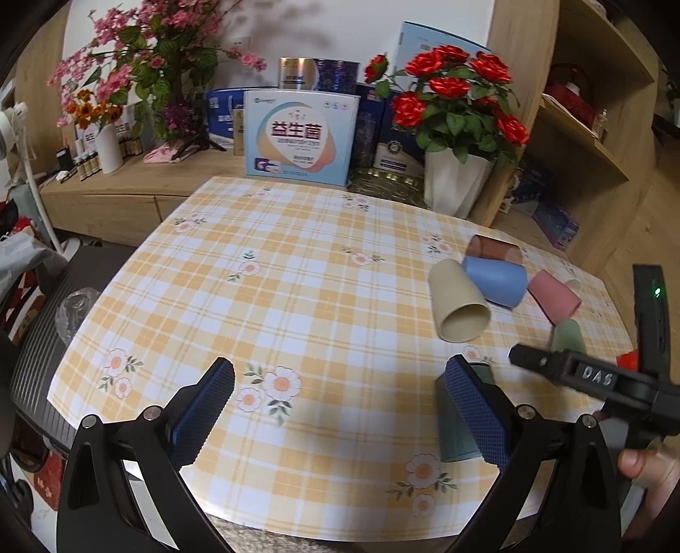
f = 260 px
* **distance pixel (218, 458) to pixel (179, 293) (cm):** 22.2
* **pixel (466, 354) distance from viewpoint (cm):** 30.9
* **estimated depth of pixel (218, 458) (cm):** 18.8
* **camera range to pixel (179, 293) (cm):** 31.3
